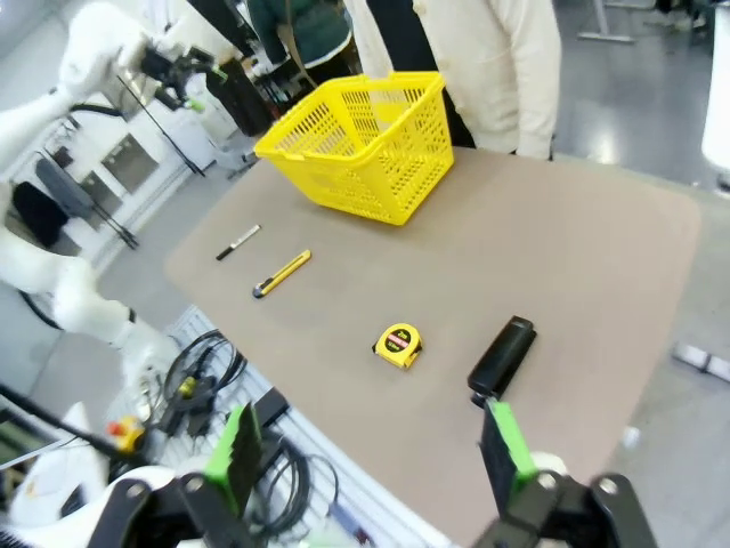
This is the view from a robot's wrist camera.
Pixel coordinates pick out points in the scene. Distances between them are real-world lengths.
The distance of the spot at column 713, row 276 from the spot at column 82, row 227 is about 4.926 m.
The spot at column 514, row 152 lies at a distance from the spot at column 488, row 360 of about 0.554 m.
Comparing how far the spot at column 488, row 360 and the spot at column 337, row 192 are from the camera, the nearer is the spot at column 488, row 360.
Relative to the spot at column 418, row 299, the spot at column 82, row 227 is further back by 2.977 m.
The Euclidean distance from the spot at column 418, row 299 to the spot at column 337, row 192 measures 0.272 m.
Between the spot at column 713, row 276 and the spot at column 514, row 152, the one closer to the camera is the spot at column 514, row 152.
Relative to the camera, the spot at column 19, row 418 sits at a depth of 0.707 m.
